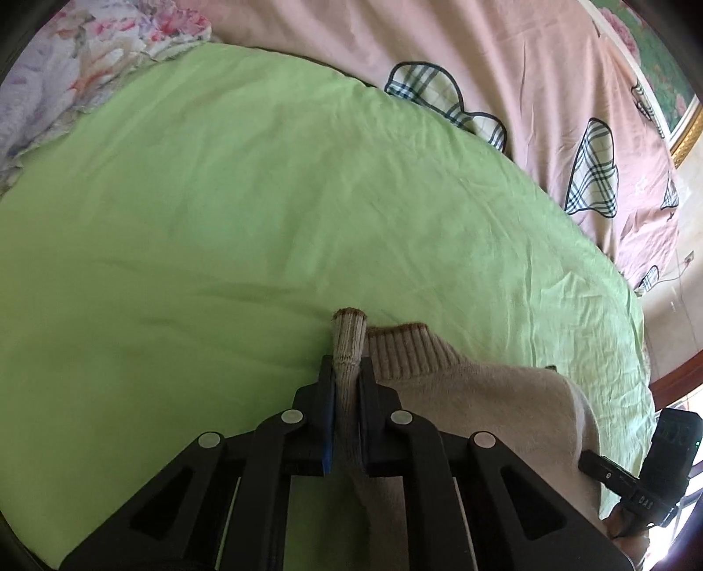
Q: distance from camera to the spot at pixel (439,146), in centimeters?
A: 25.1 centimeters
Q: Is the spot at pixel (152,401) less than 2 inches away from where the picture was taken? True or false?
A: false
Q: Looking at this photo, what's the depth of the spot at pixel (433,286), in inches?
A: 6.8 inches
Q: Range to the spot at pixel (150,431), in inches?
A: 3.1 inches
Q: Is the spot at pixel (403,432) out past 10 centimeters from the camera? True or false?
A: false
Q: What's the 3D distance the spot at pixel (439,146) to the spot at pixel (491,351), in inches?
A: 8.5 inches
